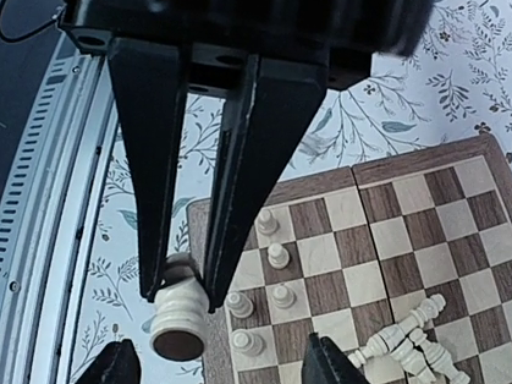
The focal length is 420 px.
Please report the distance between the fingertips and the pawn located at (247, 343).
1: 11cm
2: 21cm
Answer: 2
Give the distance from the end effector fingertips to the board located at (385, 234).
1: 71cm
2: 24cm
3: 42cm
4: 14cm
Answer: 2
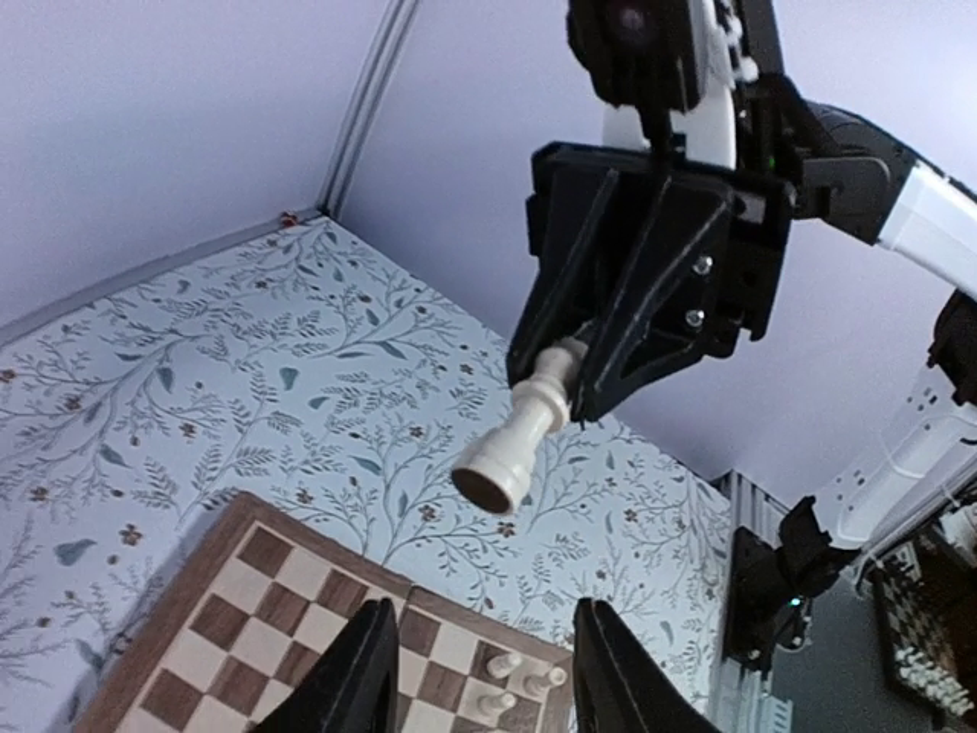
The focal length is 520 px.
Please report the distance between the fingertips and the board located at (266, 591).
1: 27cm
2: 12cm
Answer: 1
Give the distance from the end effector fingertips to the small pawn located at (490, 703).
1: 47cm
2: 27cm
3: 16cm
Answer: 2
